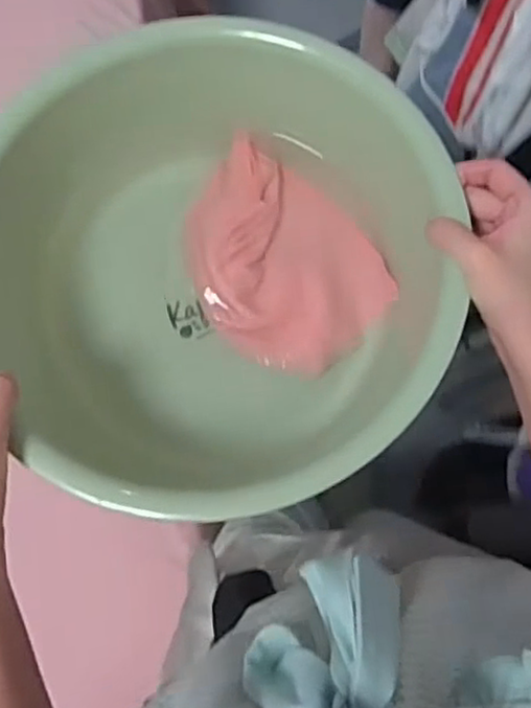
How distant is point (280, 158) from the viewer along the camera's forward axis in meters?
0.540

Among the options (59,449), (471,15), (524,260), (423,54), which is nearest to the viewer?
(524,260)

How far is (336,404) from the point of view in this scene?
1.647 ft

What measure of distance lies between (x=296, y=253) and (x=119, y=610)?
48.2 cm

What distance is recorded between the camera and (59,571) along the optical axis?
772 millimetres

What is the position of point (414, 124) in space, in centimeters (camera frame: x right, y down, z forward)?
(9.3, -14.3, 42.8)

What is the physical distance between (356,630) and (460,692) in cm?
4.6

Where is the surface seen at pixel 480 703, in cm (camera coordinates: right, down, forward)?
(8.0, 12.9, 26.9)

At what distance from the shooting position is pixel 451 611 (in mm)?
344

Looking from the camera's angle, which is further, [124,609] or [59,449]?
[124,609]

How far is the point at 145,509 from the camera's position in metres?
0.385

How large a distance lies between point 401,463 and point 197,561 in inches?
29.24

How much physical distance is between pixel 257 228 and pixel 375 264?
0.091 metres

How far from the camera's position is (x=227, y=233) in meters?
0.512

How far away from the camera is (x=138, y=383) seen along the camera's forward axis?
1.680 ft

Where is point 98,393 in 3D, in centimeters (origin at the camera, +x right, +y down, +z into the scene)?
(-11.4, 2.6, 50.5)

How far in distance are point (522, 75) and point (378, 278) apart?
10.88 inches

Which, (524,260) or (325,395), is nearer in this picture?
(524,260)

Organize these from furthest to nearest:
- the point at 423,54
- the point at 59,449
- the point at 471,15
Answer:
the point at 423,54, the point at 471,15, the point at 59,449

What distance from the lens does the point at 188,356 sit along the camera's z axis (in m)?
0.518

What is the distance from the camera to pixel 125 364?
51.5 cm

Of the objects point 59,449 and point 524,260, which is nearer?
point 524,260

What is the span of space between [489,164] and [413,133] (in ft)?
0.169
